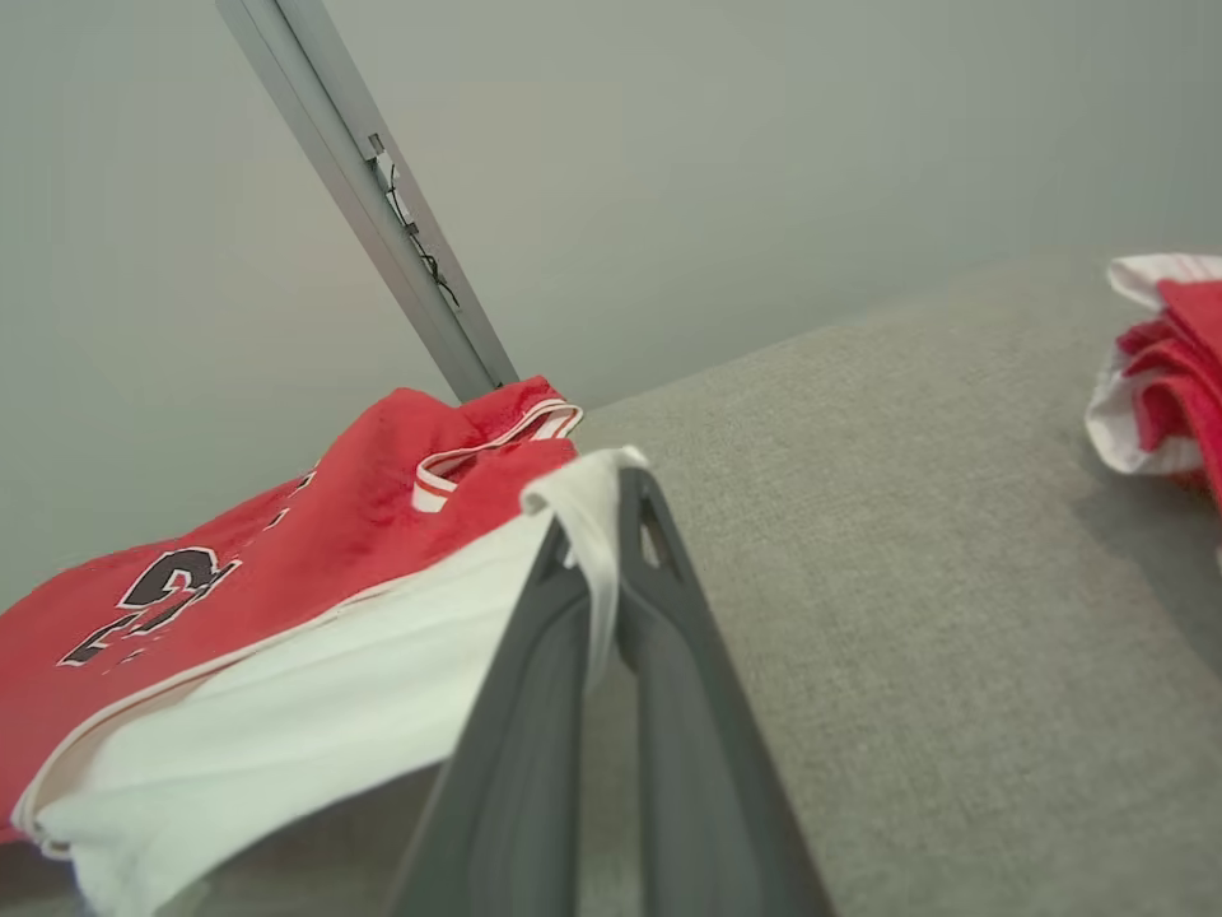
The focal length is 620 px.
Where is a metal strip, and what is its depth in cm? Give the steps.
Location: (368, 192)
Endpoints: (339, 207), (408, 165)
Size in pixels = √((408 - 339)² + (207 - 165)²) = 81 px
Actual size ≈ 6.8 cm
Distance = focal length · actual size / size in pixels = 620 · 6.8 / 81 = 52.0 cm
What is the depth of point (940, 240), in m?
0.55
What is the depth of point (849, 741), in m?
0.14
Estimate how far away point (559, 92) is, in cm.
47.2
